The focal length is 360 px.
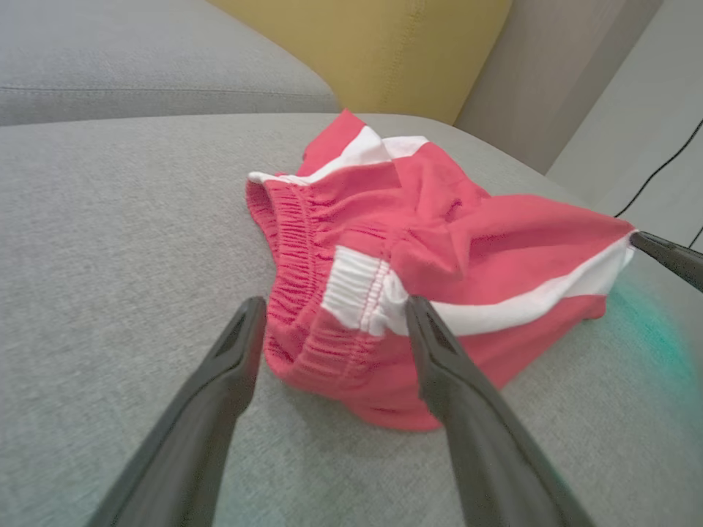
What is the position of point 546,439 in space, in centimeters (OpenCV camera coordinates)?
(9.2, 8.3, 16.8)

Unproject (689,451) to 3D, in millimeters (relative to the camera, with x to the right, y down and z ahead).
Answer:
(195, 108, 201)

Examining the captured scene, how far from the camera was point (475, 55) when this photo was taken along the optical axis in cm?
78.2

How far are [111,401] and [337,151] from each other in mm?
183

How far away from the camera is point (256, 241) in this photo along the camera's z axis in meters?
0.194

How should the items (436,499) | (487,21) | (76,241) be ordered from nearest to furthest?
(436,499), (76,241), (487,21)

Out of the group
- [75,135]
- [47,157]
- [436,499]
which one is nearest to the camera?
[436,499]

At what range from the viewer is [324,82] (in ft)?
2.259

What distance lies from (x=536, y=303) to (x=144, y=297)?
0.579 feet

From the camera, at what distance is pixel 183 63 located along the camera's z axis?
0.483 metres

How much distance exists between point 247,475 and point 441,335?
0.259 feet

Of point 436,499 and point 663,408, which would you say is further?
point 663,408

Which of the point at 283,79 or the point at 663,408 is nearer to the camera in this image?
the point at 663,408

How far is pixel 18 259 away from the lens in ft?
0.457

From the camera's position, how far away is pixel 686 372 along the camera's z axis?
26.3cm

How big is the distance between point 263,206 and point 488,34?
2.602 feet

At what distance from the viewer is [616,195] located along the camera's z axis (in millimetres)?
946

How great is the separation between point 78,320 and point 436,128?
53.4 centimetres

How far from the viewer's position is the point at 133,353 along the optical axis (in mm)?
126

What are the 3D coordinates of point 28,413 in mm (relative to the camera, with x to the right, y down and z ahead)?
(-100, 46, 101)

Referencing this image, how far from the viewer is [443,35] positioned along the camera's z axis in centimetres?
67.2

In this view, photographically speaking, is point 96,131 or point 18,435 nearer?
point 18,435

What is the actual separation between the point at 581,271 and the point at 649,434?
0.328 feet
